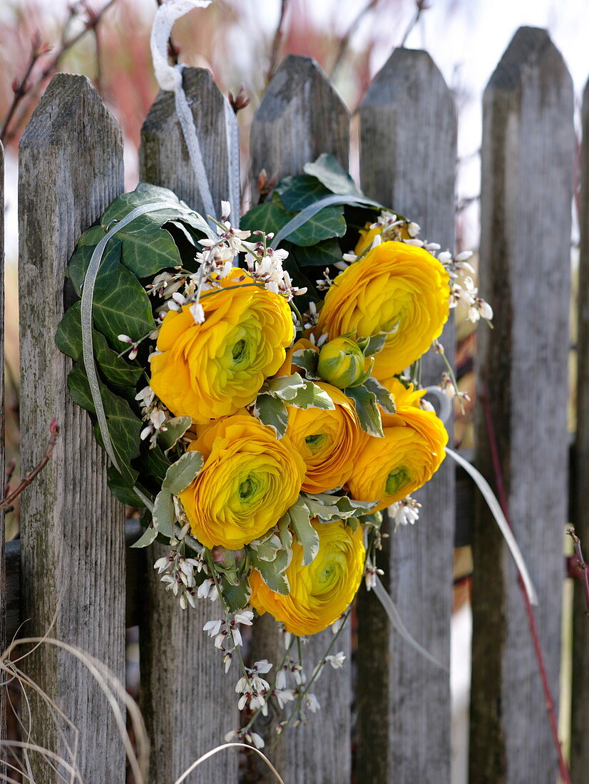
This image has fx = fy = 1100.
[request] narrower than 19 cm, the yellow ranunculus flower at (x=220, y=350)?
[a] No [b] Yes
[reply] b
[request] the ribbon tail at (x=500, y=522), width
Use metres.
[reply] 0.006 m.
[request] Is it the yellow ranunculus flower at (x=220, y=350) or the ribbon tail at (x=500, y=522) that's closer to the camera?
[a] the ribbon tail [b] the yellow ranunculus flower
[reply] b
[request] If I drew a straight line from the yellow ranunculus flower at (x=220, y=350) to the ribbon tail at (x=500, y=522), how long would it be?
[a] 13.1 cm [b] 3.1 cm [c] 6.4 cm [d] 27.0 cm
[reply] d
